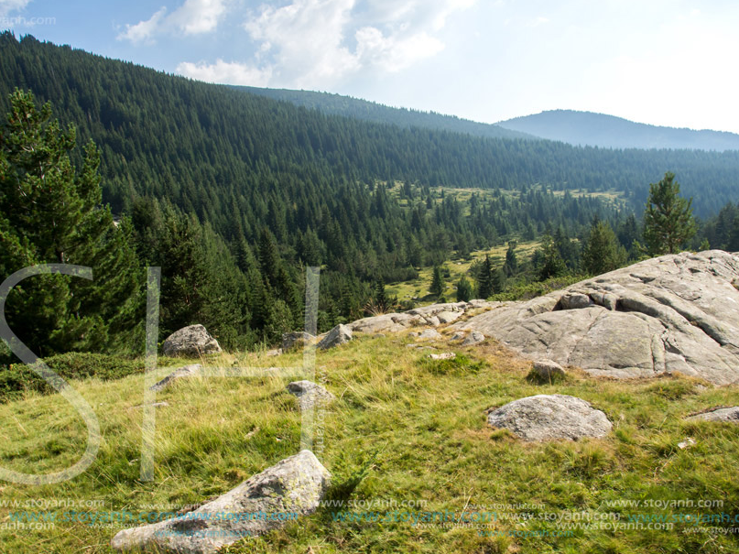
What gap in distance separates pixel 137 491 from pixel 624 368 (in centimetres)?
1066

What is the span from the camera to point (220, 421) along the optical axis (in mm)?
6677

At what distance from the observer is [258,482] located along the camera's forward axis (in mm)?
4720

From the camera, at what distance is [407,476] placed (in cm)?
532

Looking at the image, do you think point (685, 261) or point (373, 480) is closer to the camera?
point (373, 480)

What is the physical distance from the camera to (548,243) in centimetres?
5514

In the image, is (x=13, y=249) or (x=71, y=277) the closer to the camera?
(x=13, y=249)

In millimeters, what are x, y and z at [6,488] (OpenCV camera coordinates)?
(-5552, 3243, 5377)

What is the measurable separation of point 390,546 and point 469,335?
359 inches

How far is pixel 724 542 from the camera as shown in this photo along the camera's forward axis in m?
3.85

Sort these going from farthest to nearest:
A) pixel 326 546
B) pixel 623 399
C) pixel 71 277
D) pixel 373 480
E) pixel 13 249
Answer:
pixel 71 277 → pixel 13 249 → pixel 623 399 → pixel 373 480 → pixel 326 546

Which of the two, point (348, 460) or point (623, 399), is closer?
point (348, 460)

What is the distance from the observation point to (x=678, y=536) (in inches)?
157

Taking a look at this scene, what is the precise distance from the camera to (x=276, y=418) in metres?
6.72

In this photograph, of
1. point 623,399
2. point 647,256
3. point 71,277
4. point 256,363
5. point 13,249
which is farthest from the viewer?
point 647,256

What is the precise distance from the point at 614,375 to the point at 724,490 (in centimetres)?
512

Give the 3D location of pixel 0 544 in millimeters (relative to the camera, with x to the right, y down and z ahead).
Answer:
(-4547, 3297, 4322)

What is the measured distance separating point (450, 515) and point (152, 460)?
4.54m

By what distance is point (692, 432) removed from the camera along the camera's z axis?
5.77 meters

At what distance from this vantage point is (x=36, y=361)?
42.4 feet

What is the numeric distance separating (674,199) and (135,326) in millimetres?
58494

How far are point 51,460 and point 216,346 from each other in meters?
10.2

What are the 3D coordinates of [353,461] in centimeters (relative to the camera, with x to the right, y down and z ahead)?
(-26, 287, 576)
